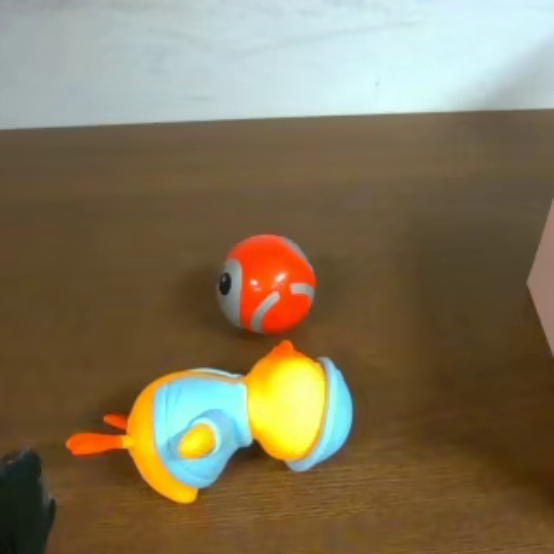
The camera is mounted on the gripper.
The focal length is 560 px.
Please work out how wide the red ball at (268, 278) is.
(A) 0.112 m
(B) 0.054 m
(B) 0.054 m
